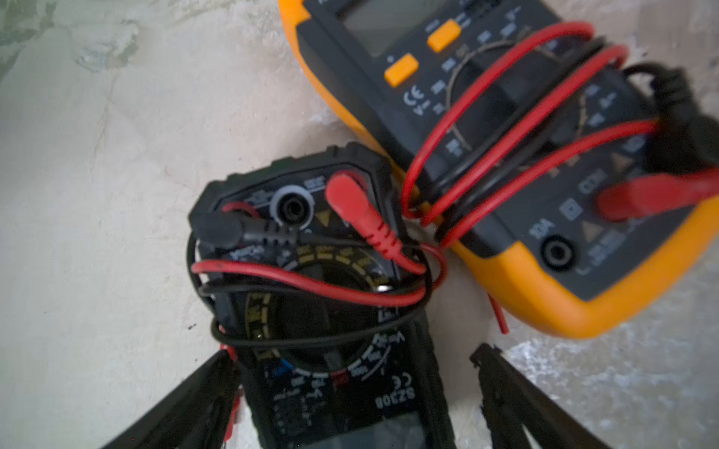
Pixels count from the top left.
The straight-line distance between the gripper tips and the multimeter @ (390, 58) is 100 mm.
